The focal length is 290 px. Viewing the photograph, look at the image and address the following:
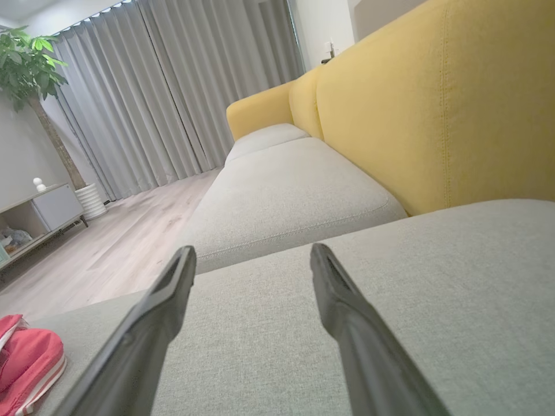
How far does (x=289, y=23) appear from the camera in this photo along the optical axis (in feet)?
10.482

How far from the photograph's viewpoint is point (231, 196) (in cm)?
84.3

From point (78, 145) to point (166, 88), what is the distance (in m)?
1.322

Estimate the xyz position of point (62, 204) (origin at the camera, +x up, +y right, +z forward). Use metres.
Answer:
(0.036, -1.964, 2.432)

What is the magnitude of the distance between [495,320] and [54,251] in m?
2.898

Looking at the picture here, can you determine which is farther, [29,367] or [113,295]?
[113,295]

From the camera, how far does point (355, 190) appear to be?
0.670 m

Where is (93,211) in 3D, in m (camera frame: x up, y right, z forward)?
(-0.035, -1.994, 2.919)

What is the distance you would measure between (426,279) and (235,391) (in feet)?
0.716

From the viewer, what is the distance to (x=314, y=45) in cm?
254.9

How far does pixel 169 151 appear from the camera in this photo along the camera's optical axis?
3.507 metres

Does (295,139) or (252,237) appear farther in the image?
(295,139)

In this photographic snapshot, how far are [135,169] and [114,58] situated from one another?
1.254 m

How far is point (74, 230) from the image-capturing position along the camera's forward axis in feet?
8.864

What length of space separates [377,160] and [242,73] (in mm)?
2930

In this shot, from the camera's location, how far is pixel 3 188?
7.318ft

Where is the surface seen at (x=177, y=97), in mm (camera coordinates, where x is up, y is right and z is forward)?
(1287, -1169, 3330)

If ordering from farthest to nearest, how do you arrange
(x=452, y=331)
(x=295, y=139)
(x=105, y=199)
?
(x=105, y=199) > (x=295, y=139) > (x=452, y=331)

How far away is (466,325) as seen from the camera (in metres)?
0.241

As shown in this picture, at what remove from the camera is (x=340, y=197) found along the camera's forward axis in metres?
0.654

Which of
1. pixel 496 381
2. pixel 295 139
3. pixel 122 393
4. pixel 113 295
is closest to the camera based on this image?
pixel 122 393

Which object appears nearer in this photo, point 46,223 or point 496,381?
point 496,381

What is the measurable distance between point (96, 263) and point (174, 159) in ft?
6.856
